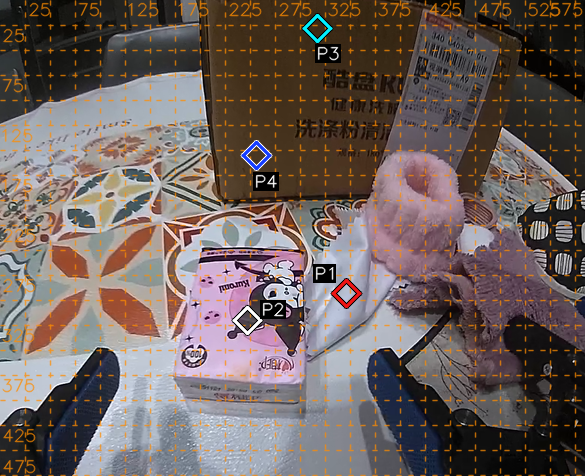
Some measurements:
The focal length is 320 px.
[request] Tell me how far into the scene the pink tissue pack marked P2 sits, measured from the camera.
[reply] 12.6 centimetres
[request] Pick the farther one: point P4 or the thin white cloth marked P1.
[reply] point P4
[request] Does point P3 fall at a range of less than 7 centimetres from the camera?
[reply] no
